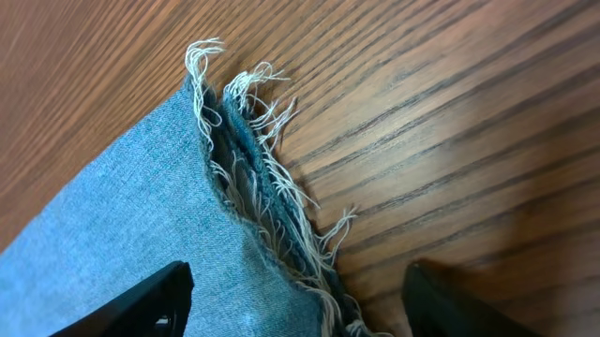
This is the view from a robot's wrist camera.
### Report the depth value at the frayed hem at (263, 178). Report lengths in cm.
11.7

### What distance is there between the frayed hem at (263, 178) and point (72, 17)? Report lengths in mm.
157

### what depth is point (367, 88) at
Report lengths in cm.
9.9

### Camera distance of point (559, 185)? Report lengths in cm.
7.8

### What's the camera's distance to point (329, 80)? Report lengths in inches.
4.1

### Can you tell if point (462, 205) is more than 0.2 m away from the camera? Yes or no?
No

